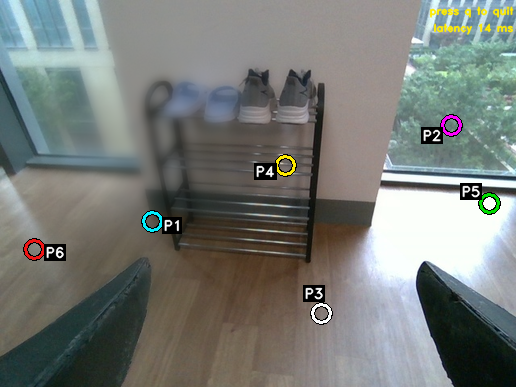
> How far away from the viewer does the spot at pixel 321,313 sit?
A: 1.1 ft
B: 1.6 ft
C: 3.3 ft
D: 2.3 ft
C: 3.3 ft
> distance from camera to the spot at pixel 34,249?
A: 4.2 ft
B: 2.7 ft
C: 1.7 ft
A: 4.2 ft
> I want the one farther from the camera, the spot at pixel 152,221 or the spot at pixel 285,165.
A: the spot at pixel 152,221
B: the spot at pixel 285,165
A: the spot at pixel 152,221
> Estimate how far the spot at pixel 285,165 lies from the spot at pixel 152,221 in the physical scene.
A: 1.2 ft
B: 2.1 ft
B: 2.1 ft
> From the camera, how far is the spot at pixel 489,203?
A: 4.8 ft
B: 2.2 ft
A: 4.8 ft
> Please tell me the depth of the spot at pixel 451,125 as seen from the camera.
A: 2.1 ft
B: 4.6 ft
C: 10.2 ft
B: 4.6 ft
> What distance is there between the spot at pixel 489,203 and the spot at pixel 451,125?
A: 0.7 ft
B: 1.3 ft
B: 1.3 ft
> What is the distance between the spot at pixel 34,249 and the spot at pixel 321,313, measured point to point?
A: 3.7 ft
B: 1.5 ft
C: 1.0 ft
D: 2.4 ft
A: 3.7 ft
